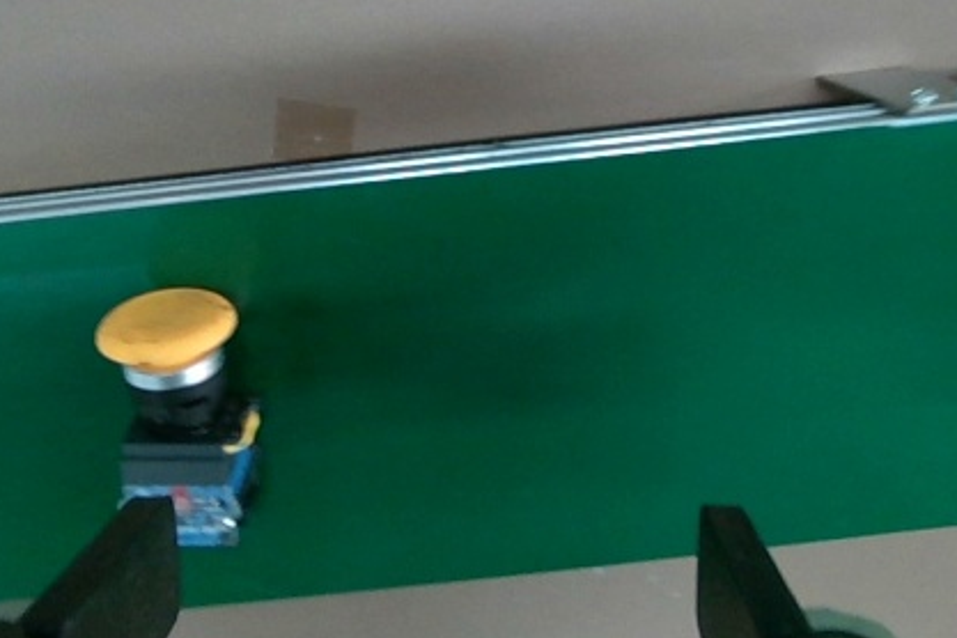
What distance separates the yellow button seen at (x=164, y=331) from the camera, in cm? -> 26.0 cm, roughly.
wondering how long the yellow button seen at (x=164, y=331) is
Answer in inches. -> Approximately 1.6 in.
